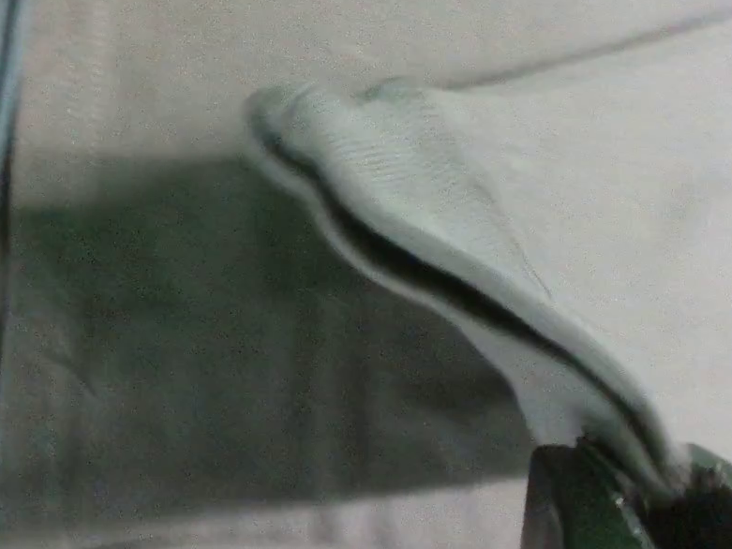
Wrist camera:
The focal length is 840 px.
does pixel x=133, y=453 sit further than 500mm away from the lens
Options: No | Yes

No

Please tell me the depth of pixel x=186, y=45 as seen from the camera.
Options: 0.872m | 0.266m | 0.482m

0.266m

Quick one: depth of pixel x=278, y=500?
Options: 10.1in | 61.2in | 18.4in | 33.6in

10.1in

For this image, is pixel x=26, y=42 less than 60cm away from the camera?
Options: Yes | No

Yes

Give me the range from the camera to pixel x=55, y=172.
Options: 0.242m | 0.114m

0.242m

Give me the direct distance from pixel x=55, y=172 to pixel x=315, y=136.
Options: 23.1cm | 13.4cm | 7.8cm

7.8cm

